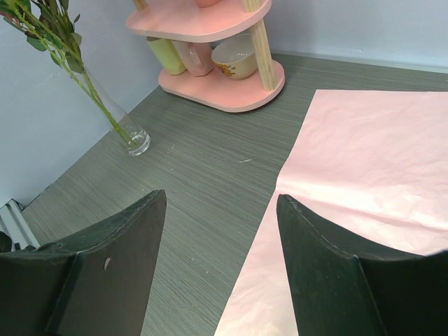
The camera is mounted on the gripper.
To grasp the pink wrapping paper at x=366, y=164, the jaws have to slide right.
